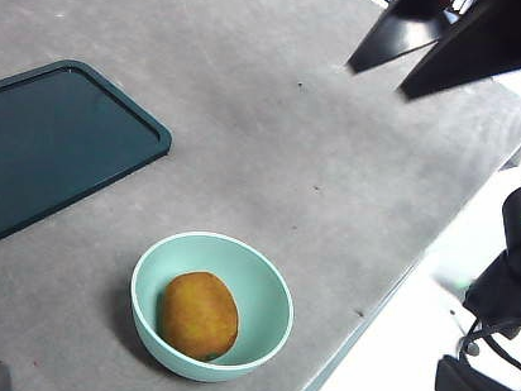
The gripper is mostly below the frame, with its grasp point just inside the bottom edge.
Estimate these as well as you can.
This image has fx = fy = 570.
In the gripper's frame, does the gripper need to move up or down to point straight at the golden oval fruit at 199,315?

down

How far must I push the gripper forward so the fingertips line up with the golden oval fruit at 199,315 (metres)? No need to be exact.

0.26 m

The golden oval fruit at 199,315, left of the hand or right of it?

left

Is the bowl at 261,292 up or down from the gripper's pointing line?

down

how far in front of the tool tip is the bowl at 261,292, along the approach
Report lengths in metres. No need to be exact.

0.30 m

